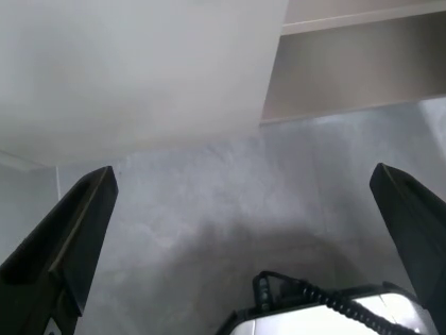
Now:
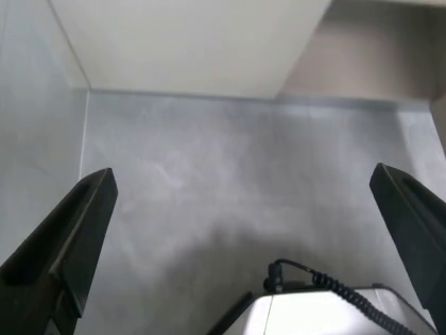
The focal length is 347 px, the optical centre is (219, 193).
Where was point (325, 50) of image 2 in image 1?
[314, 54]
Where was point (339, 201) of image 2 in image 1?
[356, 229]
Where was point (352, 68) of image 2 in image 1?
[351, 70]
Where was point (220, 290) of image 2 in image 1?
out of view
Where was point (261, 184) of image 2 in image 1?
[261, 224]
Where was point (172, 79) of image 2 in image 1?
[129, 138]
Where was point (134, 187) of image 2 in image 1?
[120, 251]
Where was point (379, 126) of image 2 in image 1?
[399, 124]
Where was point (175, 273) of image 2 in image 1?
out of view
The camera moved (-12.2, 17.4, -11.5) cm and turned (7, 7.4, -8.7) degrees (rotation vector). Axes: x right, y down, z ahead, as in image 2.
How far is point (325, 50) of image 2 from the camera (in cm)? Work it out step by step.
Match in image 1: (314, 54)
Lens distortion: small
Corrected for the turn = (314, 54) rotated by (-7, -7.4, 8.7) degrees = (280, 116)
Shift in y = 116 - 50 = 66 px
Pixels from centre = 116 - 193 = -77 px
Depth = (focal length × move down - pixels from centre × move ahead) / shift = (347 × 17.4 - (-77) × (-11.5)) / 66 = (6037.8 - 885.5) / 66 = 5152.3 / 66 = 78.1 cm
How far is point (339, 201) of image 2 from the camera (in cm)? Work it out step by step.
Match in image 1: (356, 229)
Lens distortion: small
Corrected for the turn = (356, 229) rotated by (-7, -7.4, 8.7) degrees = (299, 287)
Shift in y = 287 - 201 = 86 px
Pixels from centre = 287 - 193 = 94 px
Depth = (focal length × move down - pixels from centre × move ahead) / shift = (347 × 17.4 - 94 × (-11.5)) / 86 = (6037.8 - (-1081)) / 86 = 7118.8 / 86 = 82.8 cm
